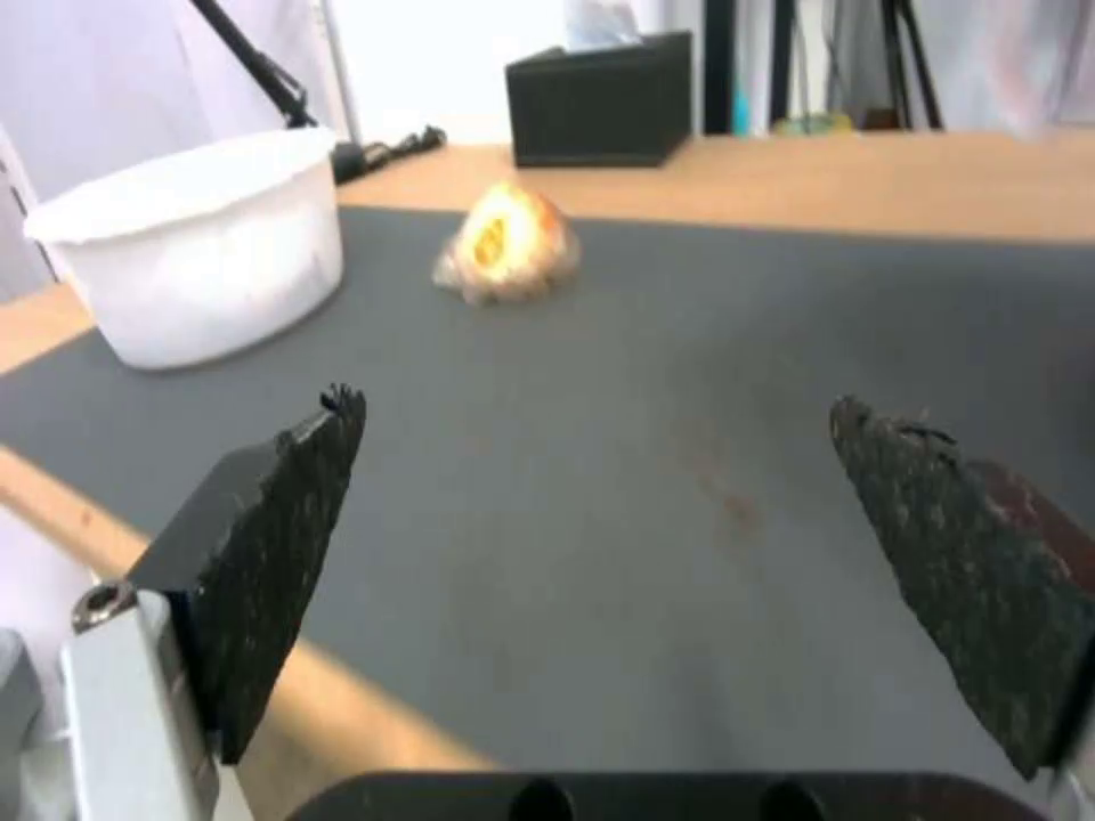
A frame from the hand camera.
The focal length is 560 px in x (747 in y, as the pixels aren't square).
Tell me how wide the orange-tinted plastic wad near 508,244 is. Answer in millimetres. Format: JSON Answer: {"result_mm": 77}
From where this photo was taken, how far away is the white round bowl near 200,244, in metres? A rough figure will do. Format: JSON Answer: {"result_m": 0.38}
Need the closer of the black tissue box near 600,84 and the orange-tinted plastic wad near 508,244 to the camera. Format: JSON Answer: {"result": "orange-tinted plastic wad"}
